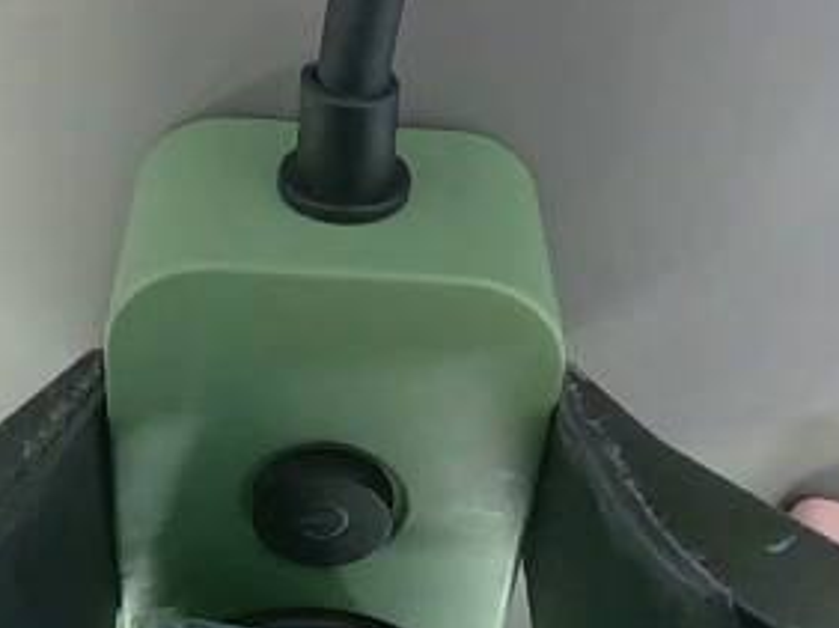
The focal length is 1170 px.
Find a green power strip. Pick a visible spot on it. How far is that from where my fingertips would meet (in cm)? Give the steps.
Where the fingertips would meet: at (323, 378), depth ≈ 14.9 cm
Green power strip: at (403, 337), depth ≈ 11.0 cm
Forward = object depth - fingertip depth = 11.0 - 14.9 = -3.9 cm
Right of the fingertips ≈ 0.7 cm
Down from the fingertips ≈ -0.9 cm
Distance = sqrt(forward^2 + right^2 + down^2) = sqrt((-3.9)^2 + 0.7^2 + (-0.9)^2) = 4.1 cm
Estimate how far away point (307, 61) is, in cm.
12.7
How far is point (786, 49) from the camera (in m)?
0.126
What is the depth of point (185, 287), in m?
0.108
